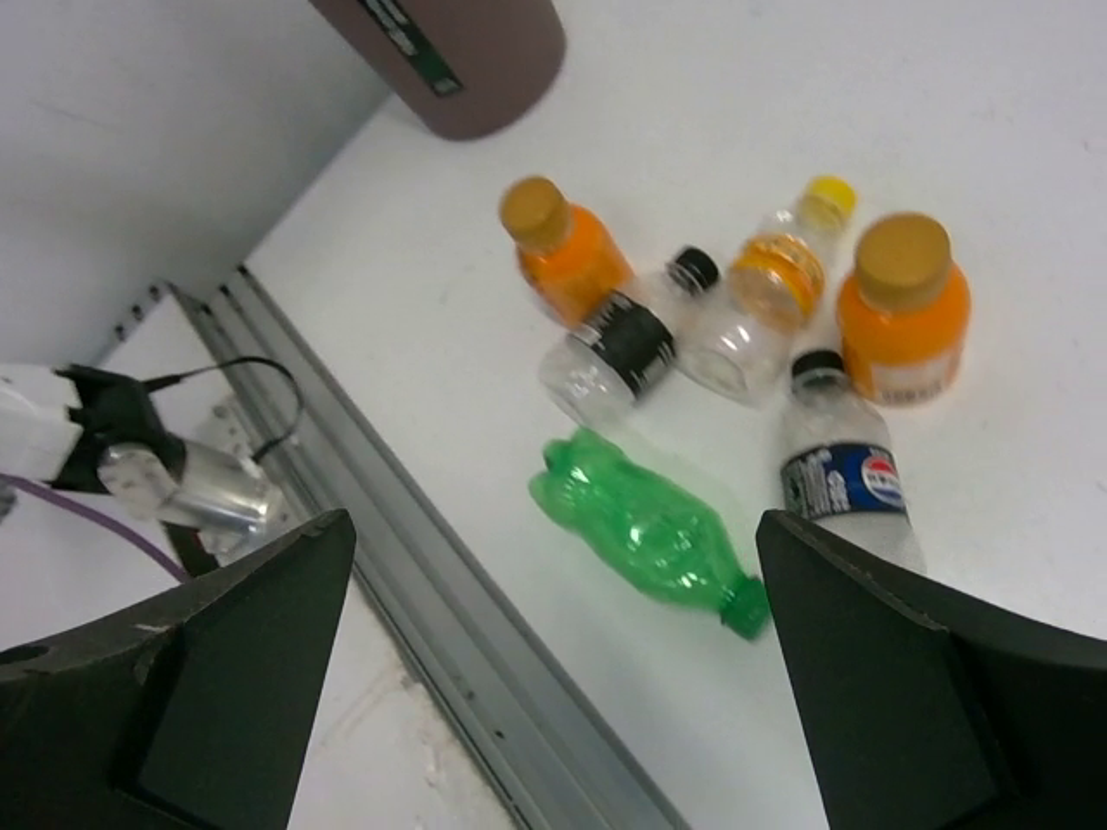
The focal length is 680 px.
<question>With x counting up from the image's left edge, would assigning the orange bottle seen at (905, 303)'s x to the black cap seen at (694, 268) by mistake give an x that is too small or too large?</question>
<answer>too large</answer>
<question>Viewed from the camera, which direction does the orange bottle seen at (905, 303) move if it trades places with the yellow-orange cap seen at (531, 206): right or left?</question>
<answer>left</answer>
